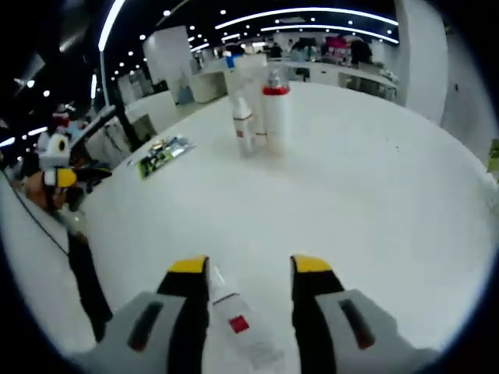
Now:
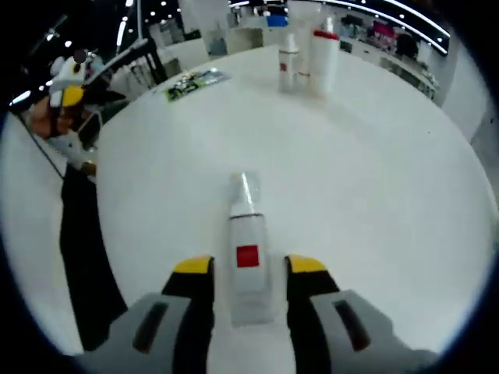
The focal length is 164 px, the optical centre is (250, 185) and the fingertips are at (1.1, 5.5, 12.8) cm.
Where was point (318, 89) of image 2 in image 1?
[276, 149]
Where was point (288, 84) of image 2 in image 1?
[248, 148]
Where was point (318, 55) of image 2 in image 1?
[271, 114]
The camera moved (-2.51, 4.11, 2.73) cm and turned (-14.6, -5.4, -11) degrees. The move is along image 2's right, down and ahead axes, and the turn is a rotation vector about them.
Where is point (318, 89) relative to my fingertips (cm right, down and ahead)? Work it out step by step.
Match in image 1: (276, 149)
Lens distortion: too large to triangulate
Depth by eye ≈ 22.8 cm
Right of the camera ≈ 11.7 cm
Down from the camera ≈ -16.3 cm
Offset = (right, down, depth) - fingertips = (11.7, -16.3, 22.8) - (1.1, 5.5, 12.8) = (10.6, -21.8, 10.0) cm
Between the fingers? no
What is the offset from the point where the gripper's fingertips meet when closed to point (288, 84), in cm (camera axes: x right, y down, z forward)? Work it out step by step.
Match in image 1: (248, 148)
Lens distortion: too large to triangulate
Depth by eye ≈ 24.5 cm
Right of the camera ≈ 6.8 cm
Down from the camera ≈ -17.9 cm
Offset = (right, down, depth) - fingertips = (6.8, -17.9, 24.5) - (1.1, 5.5, 12.8) = (5.7, -23.4, 11.7) cm
Between the fingers? no
